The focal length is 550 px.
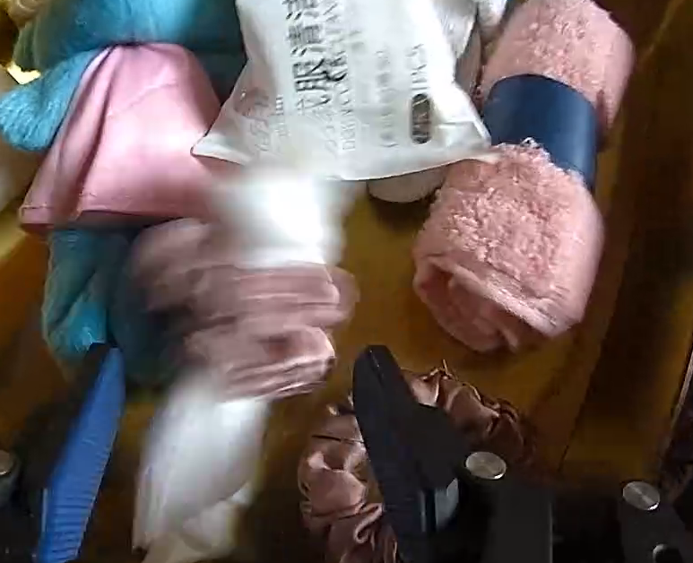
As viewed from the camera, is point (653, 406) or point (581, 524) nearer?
point (581, 524)

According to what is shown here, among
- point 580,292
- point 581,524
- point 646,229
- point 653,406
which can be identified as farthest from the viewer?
point 646,229

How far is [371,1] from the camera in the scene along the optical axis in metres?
0.146

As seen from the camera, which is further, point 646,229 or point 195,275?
point 646,229

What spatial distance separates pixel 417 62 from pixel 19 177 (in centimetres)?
13.9

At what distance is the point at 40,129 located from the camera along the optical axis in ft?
0.441

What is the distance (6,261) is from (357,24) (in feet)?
0.471

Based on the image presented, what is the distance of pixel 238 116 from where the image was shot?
14.4 centimetres

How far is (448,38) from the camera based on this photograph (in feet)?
0.518

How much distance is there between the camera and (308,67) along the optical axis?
0.145 m

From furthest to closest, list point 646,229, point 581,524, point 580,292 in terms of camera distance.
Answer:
point 646,229
point 580,292
point 581,524

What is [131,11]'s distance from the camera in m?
0.135

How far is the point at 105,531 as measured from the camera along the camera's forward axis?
0.450ft

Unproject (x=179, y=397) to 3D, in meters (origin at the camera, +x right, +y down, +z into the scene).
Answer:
(-0.037, 0.027, 0.119)

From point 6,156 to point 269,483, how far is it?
0.463 feet

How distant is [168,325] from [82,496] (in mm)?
51

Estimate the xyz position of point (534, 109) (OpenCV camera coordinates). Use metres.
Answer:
(0.058, -0.048, 0.152)

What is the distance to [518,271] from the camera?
13.1 centimetres

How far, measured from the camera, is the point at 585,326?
0.164 m

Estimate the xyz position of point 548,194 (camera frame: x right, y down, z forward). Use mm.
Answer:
(55, -22, 140)

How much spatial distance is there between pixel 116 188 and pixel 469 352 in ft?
0.360

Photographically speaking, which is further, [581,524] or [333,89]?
[333,89]

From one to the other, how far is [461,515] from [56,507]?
2.38 inches
